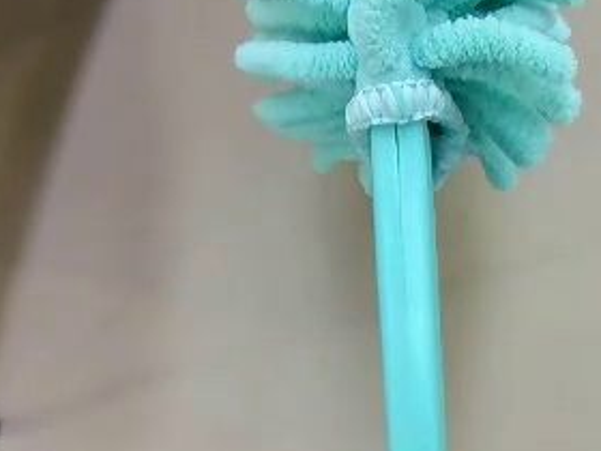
1. Give me the depth of the spot at (93, 67).
[a] 0.270 metres
[b] 0.456 metres
b
2. Could you estimate how far the spot at (157, 233) is from the camera?
[a] 0.248 metres
[b] 0.415 metres
b
3. In this picture, how far from the camera is the spot at (569, 166)?
[a] 0.050 metres
[b] 0.397 metres
[c] 0.198 metres
[d] 0.099 metres
b
